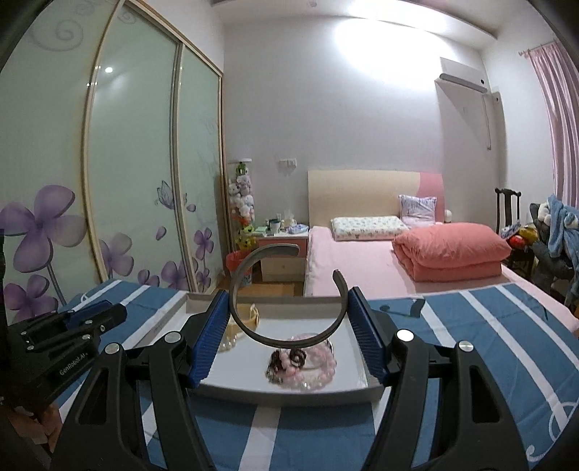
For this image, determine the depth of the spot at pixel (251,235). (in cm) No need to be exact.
Approximately 212 cm.

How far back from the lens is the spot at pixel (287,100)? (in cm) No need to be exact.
That's 201 cm.

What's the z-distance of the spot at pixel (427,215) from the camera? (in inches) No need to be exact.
About 74 in.

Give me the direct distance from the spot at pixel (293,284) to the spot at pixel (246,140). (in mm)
Close to 1534 mm.

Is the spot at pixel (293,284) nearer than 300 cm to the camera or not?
yes

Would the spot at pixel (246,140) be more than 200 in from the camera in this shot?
no

